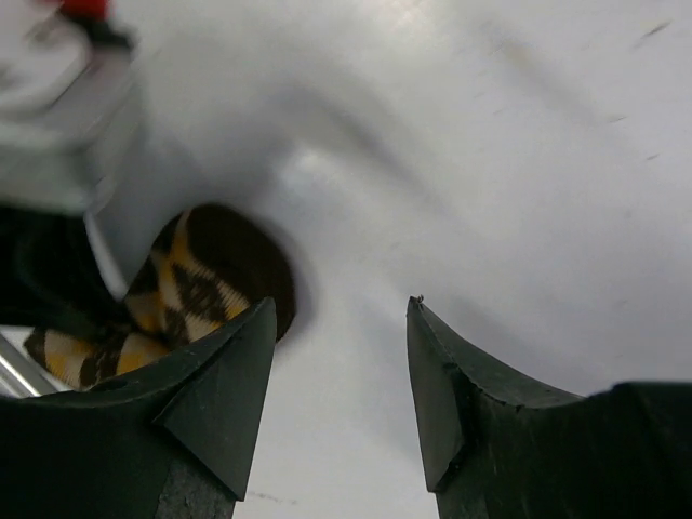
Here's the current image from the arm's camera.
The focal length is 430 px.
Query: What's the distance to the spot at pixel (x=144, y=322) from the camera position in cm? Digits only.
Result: 23.0
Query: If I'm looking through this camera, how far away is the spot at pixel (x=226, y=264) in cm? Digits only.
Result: 20.9
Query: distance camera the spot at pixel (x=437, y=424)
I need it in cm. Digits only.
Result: 9.2
